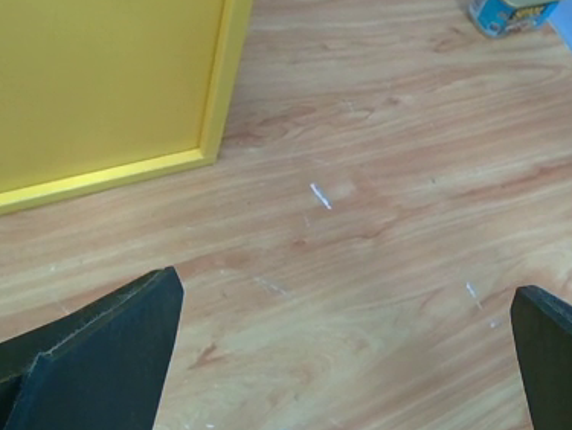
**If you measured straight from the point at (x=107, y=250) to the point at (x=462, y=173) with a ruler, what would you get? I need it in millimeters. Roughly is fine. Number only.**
308

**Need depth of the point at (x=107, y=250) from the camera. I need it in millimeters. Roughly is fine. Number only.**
423

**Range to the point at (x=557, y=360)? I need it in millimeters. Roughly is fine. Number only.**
112

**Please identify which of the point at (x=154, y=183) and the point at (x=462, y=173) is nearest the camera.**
point at (x=154, y=183)

